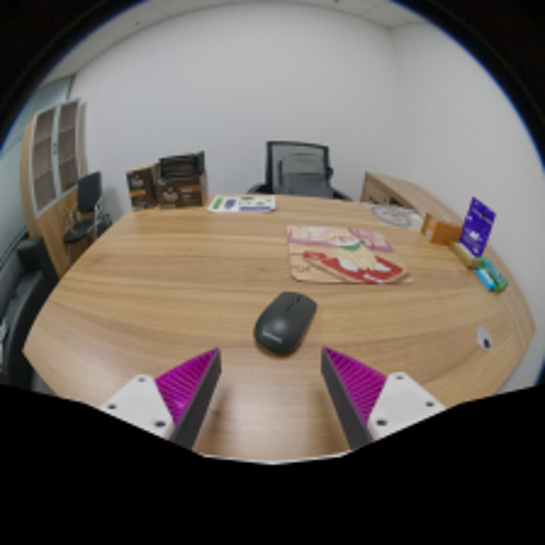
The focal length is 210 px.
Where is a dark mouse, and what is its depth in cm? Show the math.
Position in the image: (281, 327)
Edges: (264, 311), (303, 331)
Apparent size = √((303 - 264)² + (331 - 311)²) = 44 px
Physical size ≈ 5.4 cm
Depth = focal length × physical size / apparent size = 210 × 5.4 / 44 = 25.8 cm
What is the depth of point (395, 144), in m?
1.419
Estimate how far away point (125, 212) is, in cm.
184.8
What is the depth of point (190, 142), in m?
1.486
